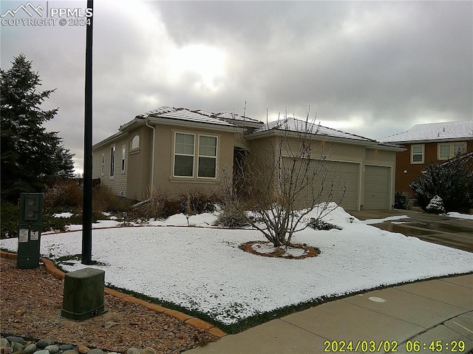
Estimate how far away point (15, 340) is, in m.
3.23
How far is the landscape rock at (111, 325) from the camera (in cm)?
365.0
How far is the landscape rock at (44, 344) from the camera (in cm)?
315.9
